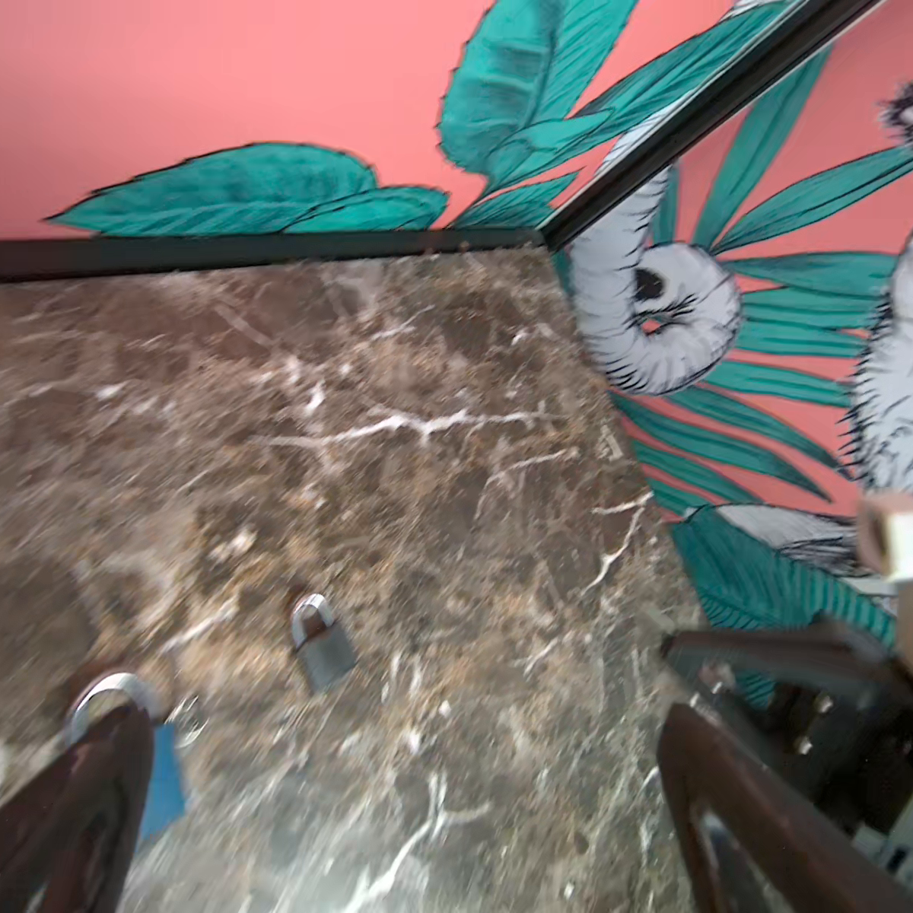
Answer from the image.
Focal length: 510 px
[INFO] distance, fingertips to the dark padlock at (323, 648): 9.4 inches
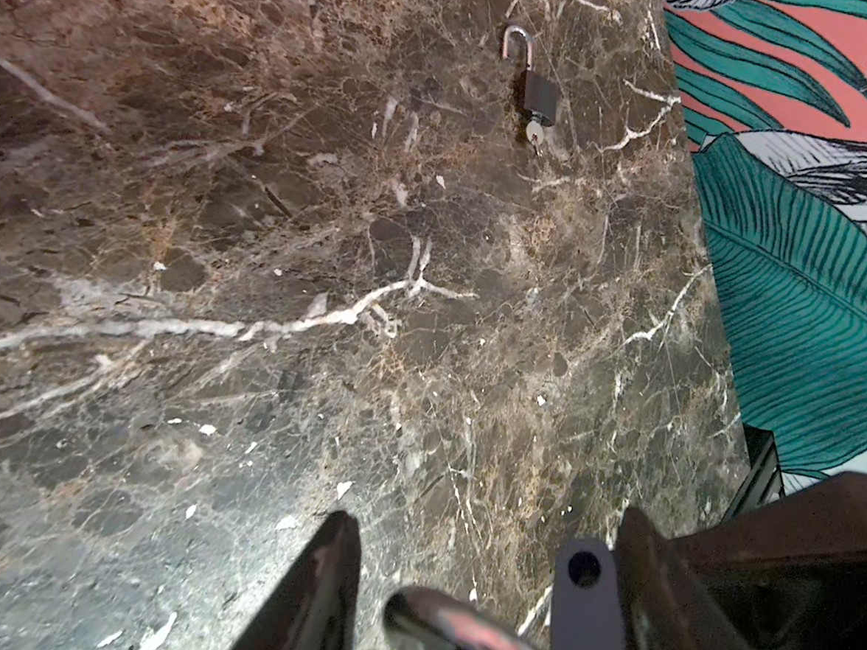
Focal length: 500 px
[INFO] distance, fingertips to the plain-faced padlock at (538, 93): 12.2 inches
